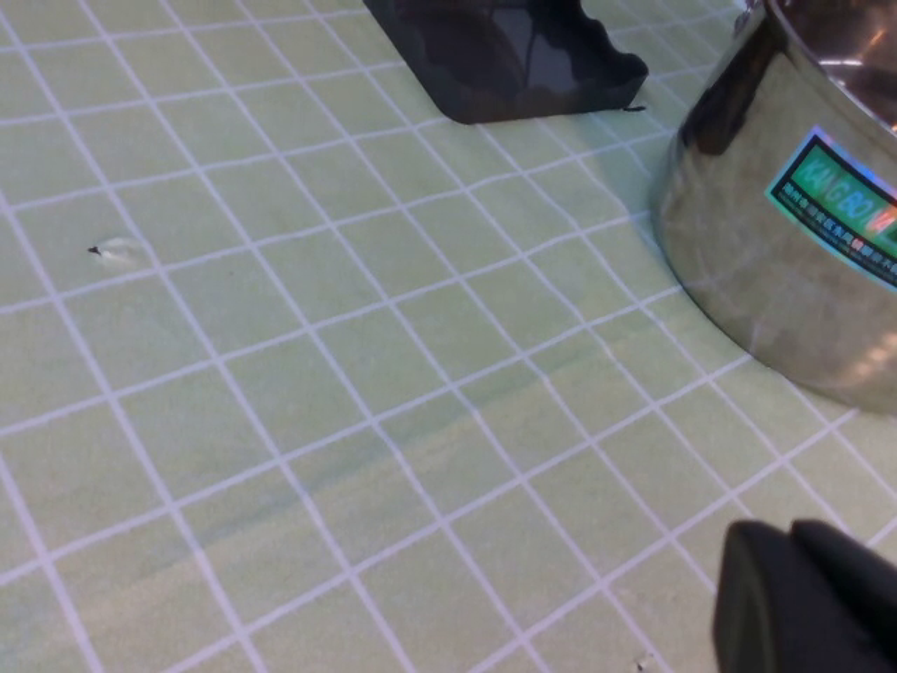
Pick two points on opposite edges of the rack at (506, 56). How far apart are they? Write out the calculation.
True size ≈ 14.5 cm
Edges: (405, 62), (644, 62)
Size in the image = 644 - 405 = 239 px
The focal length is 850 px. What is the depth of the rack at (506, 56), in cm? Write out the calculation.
Depth = focal length · true size / size in the image = 850 · 14.5 / 239 = 51.6 cm
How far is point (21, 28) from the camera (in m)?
0.39
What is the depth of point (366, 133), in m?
0.42
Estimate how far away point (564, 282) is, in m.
0.40
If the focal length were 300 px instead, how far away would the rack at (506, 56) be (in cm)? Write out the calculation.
Depth = focal length · true size / size in the image = 300 · 14.5 / 239 = 18.2 cm
